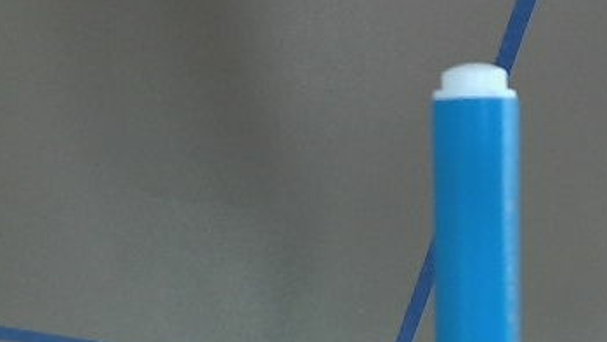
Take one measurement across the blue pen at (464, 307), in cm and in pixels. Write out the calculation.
Physical size: about 1.4 cm
Edge pixels: (435, 308), (517, 307)
Size in pixels = sqrt((517 - 435)^2 + (308 - 307)^2) = 82 px
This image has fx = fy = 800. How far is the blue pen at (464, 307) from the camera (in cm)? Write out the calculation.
Depth = focal length * physical size / size in pixels = 800 * 1.4 / 82 = 13.7 cm
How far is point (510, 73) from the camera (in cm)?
41.8
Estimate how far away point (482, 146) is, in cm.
13.9
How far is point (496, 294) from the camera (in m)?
0.138
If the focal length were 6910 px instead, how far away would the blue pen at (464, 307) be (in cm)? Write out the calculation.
Depth = focal length * physical size / size in pixels = 6910 * 1.4 / 82 = 118.0 cm
